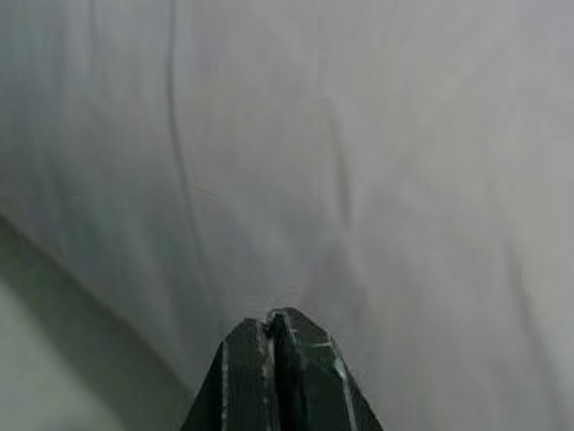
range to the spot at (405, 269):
12.1cm
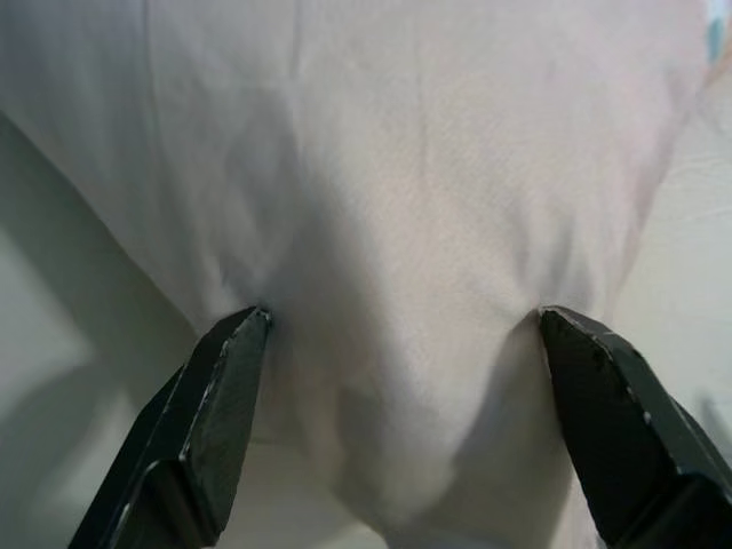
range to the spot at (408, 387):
8.5cm
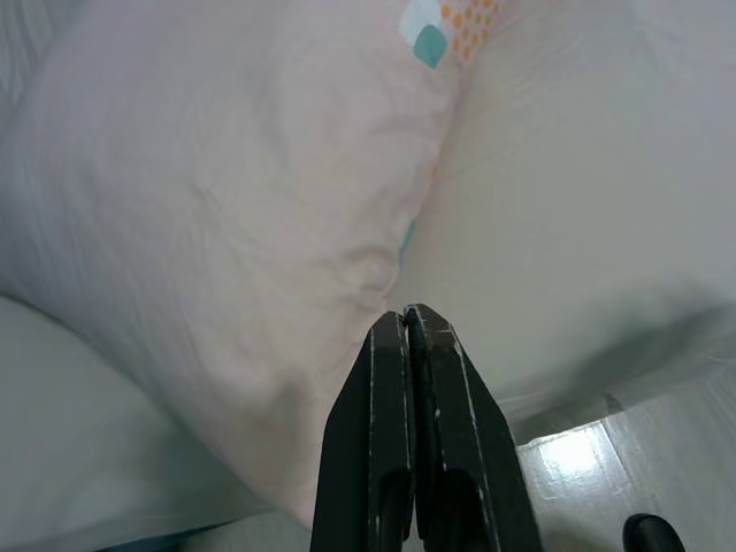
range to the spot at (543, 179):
34.2cm
